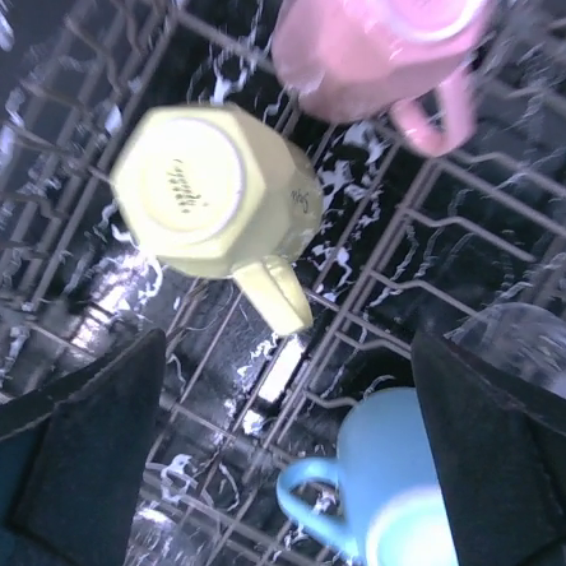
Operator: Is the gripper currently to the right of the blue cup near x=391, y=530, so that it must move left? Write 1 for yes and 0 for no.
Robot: 0
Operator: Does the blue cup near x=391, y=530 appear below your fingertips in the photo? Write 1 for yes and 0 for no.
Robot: 1
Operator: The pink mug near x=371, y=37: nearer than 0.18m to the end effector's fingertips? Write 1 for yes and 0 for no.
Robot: 1
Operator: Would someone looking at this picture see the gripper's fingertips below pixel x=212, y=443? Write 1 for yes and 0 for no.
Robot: 0
